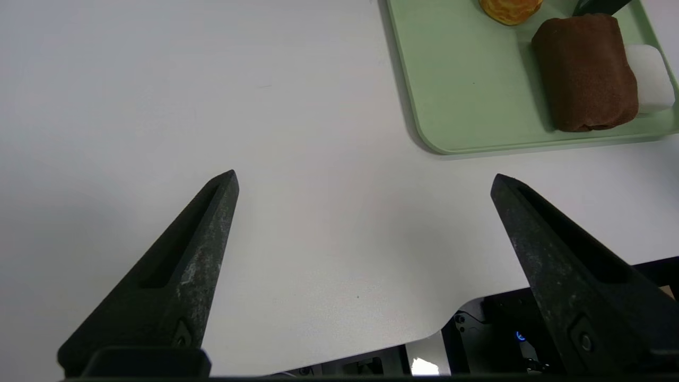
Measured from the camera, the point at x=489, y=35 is 16.3 inches away.
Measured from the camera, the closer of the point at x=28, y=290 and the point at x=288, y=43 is the point at x=28, y=290.
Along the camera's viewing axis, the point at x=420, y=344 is 12.9 inches out.
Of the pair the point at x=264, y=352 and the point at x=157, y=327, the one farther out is the point at x=264, y=352.
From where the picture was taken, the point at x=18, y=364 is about 9.5 inches away.
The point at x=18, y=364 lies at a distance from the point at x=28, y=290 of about 2.0 inches.
